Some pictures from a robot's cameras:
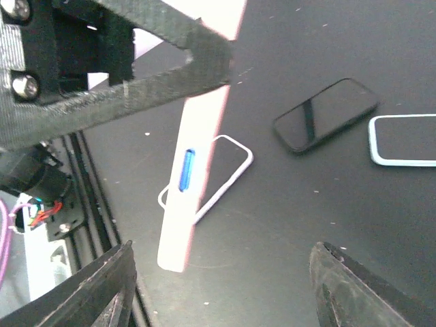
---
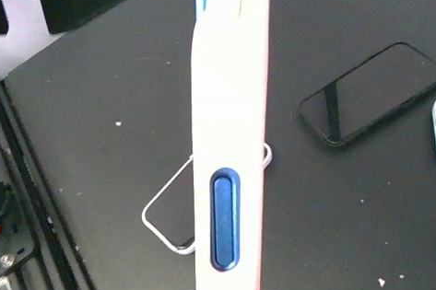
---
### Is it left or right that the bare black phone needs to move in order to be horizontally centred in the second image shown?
left

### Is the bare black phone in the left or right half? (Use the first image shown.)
right

